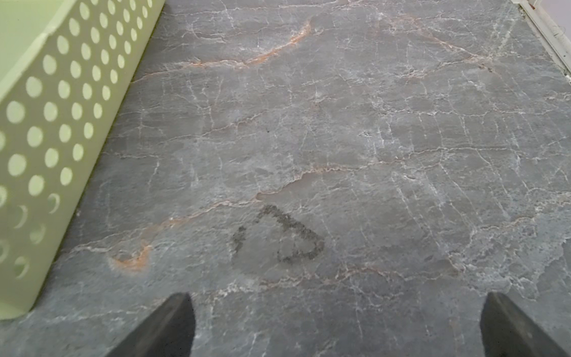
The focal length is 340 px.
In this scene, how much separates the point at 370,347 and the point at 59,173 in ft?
0.568

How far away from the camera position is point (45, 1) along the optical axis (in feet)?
1.089

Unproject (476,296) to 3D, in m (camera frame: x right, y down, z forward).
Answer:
(0.098, 0.056, 0.172)

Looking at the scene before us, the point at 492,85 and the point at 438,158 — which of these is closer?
the point at 438,158

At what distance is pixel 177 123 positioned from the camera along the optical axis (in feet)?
0.804

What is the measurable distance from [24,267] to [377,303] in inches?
6.45

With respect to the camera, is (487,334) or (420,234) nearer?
(487,334)

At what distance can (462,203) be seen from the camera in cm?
19.9

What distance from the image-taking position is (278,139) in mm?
233

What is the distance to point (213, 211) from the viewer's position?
209 millimetres

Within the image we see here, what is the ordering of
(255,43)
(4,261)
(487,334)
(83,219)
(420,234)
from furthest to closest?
(255,43) → (83,219) → (420,234) → (4,261) → (487,334)

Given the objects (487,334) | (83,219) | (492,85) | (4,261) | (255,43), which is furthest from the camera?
(255,43)

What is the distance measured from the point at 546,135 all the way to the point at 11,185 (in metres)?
0.306

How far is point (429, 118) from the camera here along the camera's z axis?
234 millimetres

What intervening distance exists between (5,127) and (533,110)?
0.311m

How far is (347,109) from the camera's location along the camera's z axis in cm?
24.3

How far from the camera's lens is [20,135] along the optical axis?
6.44 inches

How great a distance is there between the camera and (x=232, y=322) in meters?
0.180

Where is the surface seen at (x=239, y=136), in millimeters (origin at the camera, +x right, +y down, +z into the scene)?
(-29, -28, 236)

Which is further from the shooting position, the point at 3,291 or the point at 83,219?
the point at 83,219

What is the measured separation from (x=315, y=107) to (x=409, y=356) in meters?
0.154

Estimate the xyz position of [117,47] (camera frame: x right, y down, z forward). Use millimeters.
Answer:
(-111, -84, 238)

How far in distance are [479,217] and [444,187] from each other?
0.99 inches
